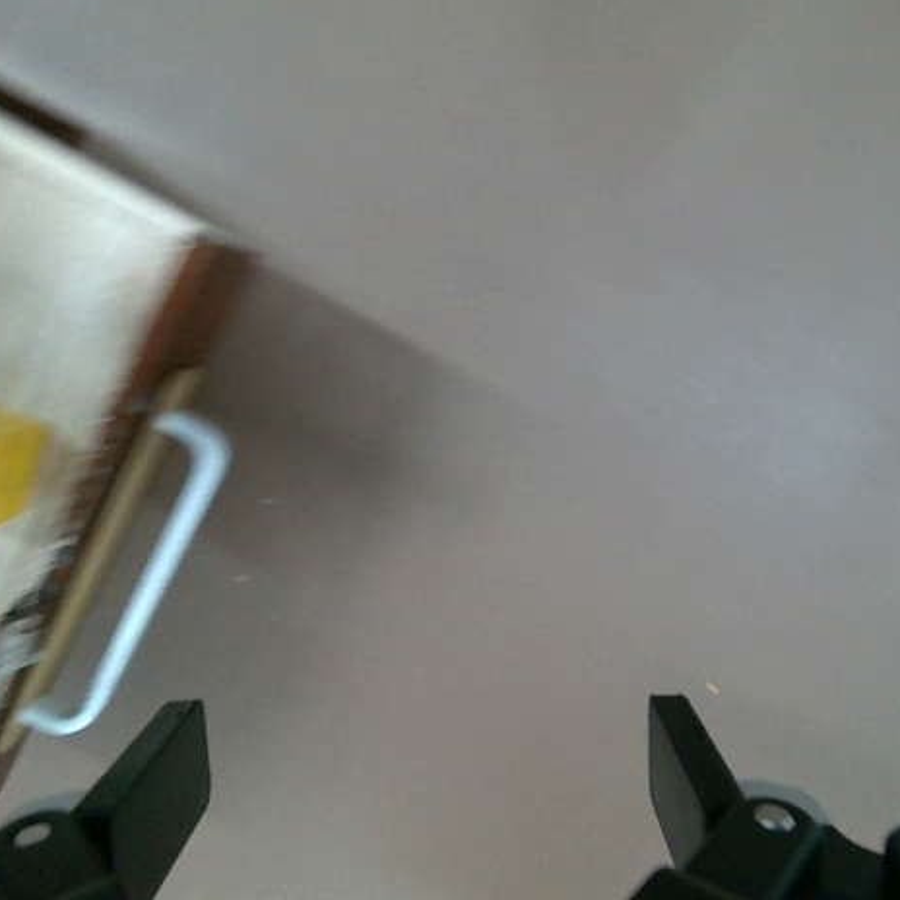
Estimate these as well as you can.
Operator: To put the drawer located at <28, 284> at the image centre by turning the camera, should the camera turn right or left?
Robot: left
Operator: To spot the handle located at <49, 716> near the end of an edge-to-edge sweep of the photo, should the sweep begin at the left or right edge?
Robot: right
Operator: For 'the gripper does not have the handle located at <49, 716> on its ___ side' to be inaccurate in the camera view, which word goes in the blank, left or right?
Robot: left
